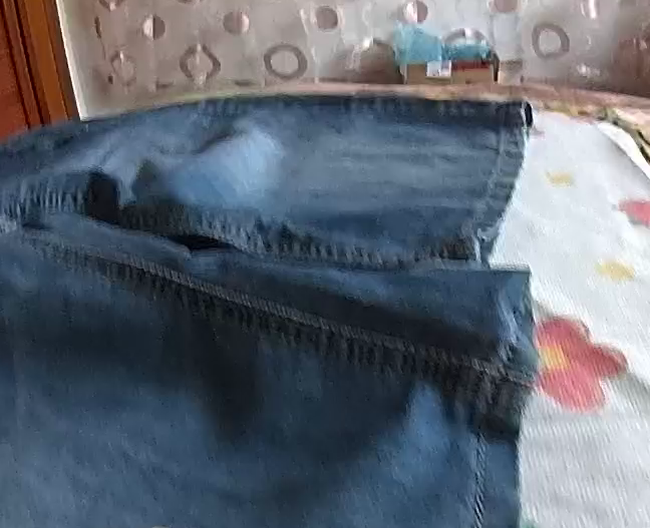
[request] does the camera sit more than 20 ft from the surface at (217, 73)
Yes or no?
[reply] No
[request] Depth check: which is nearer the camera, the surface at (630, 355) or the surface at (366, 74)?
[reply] surface at (630, 355)
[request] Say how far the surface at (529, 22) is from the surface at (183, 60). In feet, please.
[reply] 4.2
